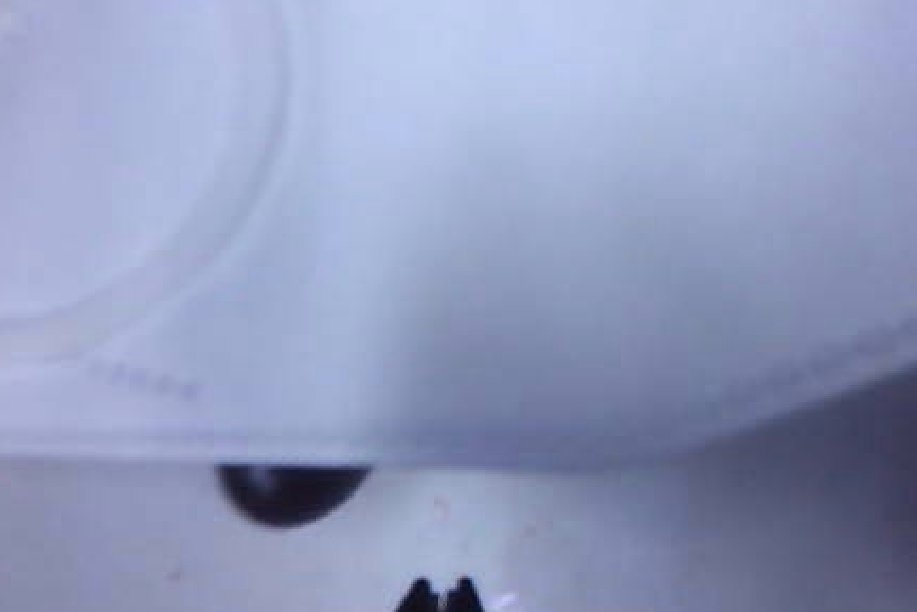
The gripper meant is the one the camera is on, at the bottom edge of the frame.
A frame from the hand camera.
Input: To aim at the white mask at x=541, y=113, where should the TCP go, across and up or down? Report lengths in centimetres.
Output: The offset is 0.9 centimeters to the right and 3.1 centimeters up.
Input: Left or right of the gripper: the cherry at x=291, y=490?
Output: For the cherry at x=291, y=490, it's left.
